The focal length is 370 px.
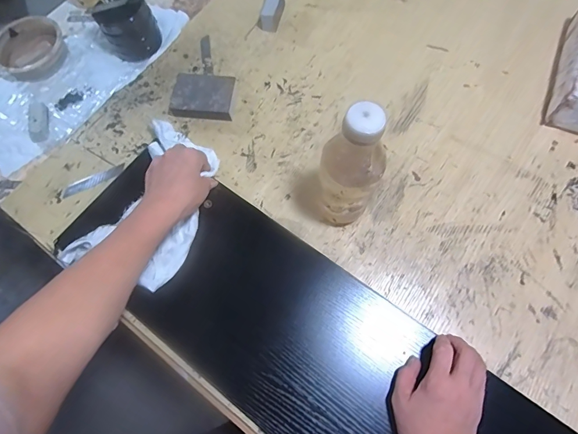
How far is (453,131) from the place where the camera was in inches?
22.74

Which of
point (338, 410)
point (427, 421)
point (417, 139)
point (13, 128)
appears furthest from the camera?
point (13, 128)

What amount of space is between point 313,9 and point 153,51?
30.7 centimetres

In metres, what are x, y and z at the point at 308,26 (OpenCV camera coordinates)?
(0.036, -0.349, 0.671)

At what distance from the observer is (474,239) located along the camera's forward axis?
514 mm

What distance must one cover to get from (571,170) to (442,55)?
0.272 metres

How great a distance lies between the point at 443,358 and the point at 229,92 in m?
0.487

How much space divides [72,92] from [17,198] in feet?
0.717

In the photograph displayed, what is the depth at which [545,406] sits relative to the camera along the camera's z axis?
1.441 ft

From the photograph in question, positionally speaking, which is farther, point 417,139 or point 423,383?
point 417,139

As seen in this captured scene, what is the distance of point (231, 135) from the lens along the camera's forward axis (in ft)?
1.957

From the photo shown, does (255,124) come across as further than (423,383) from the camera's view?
Yes

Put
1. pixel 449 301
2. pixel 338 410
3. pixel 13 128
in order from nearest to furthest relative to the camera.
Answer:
pixel 338 410 < pixel 449 301 < pixel 13 128

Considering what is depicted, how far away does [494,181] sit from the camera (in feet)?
1.789

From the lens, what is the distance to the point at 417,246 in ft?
1.687

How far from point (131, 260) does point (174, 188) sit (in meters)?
0.107

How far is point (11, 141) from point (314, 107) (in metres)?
0.527

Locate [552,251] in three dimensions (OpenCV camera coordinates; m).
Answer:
(0.362, 0.048, 0.504)

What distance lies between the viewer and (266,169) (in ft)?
1.881

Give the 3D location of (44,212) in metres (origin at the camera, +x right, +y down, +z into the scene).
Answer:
(-0.383, -0.008, 0.575)

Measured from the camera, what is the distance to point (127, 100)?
639mm

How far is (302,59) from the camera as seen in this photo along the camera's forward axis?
64.7 centimetres

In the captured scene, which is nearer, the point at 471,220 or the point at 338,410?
the point at 338,410
